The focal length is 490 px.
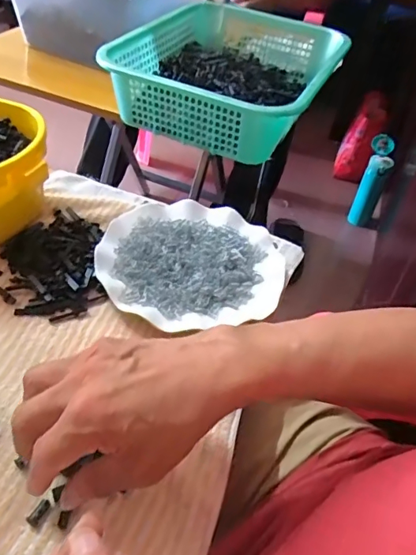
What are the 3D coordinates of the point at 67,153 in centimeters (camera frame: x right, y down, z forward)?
(-36.8, -32.5, 125.9)

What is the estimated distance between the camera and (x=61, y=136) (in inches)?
48.24

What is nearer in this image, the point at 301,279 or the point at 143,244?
the point at 143,244

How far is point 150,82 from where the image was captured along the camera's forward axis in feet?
2.075

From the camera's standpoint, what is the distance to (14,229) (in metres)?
0.510

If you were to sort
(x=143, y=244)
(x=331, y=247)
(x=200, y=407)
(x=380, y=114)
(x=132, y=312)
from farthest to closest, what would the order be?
(x=380, y=114), (x=331, y=247), (x=143, y=244), (x=132, y=312), (x=200, y=407)

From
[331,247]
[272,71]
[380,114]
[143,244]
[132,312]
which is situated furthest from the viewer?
[380,114]

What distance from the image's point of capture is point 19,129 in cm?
52.2

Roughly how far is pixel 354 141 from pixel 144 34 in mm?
1012

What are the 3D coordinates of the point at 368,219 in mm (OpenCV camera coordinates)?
(473, -173, 1458)

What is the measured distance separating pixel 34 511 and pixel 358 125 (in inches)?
59.31

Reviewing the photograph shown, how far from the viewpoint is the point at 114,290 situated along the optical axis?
44.3 centimetres

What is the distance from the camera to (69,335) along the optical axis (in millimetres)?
427

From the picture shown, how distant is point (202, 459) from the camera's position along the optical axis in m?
0.354

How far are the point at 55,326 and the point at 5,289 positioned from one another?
0.218 feet

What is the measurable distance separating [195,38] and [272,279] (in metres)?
0.598

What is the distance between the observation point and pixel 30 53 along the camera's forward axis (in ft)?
2.857

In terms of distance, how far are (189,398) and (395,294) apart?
120.0cm

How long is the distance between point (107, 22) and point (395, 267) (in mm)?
967

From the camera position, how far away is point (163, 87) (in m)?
0.630

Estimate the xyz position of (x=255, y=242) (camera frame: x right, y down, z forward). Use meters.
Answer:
(0.050, -0.037, 0.521)

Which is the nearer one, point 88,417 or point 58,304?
point 88,417
